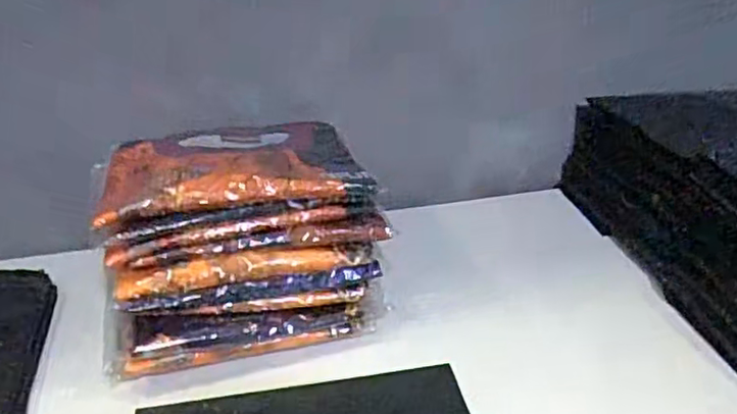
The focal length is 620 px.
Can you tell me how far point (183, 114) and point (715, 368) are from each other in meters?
0.599

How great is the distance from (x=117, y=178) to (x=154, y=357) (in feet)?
0.556

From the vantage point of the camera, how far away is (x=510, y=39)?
75.9 centimetres

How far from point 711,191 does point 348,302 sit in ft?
1.205

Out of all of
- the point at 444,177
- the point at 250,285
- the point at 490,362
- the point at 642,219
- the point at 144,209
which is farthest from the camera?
the point at 444,177

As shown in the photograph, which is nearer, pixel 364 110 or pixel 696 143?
pixel 696 143

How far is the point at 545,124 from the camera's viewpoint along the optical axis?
80.2cm

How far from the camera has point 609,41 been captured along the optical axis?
76.1 centimetres

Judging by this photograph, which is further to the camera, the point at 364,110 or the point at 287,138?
the point at 364,110

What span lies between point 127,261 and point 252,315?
119 mm

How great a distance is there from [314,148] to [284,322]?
0.179m

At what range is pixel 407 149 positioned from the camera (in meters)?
0.767

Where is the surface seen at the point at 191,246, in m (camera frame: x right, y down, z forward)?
(-0.150, 0.033, 0.528)

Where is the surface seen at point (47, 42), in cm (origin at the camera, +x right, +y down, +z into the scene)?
(-33.1, -17.0, 64.3)

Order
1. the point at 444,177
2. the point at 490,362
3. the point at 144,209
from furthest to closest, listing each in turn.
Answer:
the point at 444,177
the point at 490,362
the point at 144,209

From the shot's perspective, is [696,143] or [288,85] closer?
[696,143]

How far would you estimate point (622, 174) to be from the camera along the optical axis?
2.384 feet

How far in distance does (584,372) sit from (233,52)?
495 millimetres

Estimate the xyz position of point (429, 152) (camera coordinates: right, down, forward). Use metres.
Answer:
(0.076, -0.068, 0.779)

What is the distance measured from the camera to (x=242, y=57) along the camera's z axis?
2.287 feet

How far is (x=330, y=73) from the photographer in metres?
0.714

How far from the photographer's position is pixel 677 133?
644mm

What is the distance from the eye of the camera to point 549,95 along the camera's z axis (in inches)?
31.05
